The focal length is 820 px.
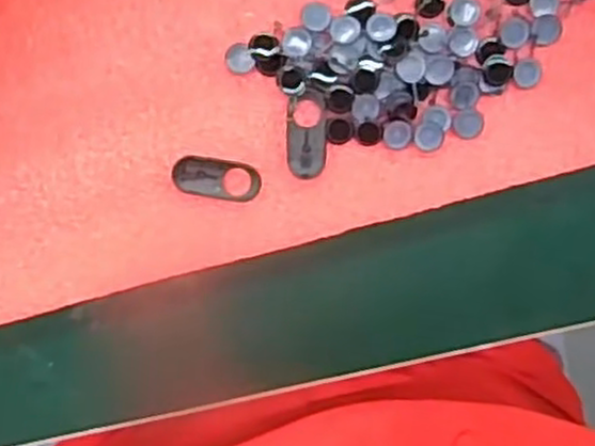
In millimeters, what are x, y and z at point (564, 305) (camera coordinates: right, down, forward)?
(105, 32, 323)

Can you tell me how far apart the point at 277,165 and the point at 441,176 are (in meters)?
0.061

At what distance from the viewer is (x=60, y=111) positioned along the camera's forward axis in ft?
0.972

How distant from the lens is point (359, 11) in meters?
0.297

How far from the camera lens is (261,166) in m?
0.301

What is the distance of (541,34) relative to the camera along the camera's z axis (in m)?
0.298

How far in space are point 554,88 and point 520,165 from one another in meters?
0.032

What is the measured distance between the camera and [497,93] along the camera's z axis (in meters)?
0.302

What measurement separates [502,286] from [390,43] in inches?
4.13

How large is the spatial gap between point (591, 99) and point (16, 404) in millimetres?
247

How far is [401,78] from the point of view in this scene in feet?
0.975

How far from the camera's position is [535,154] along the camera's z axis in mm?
305

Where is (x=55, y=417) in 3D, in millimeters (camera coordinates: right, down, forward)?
(-94, 76, 316)

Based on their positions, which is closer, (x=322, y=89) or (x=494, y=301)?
(x=322, y=89)

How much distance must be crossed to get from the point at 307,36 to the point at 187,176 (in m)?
0.066

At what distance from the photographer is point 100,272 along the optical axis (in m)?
0.302

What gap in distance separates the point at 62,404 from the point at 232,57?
14.8 centimetres

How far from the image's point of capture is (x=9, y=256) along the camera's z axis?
30.0 centimetres

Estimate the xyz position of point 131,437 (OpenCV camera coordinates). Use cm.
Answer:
(-9.9, 12.8, 48.8)
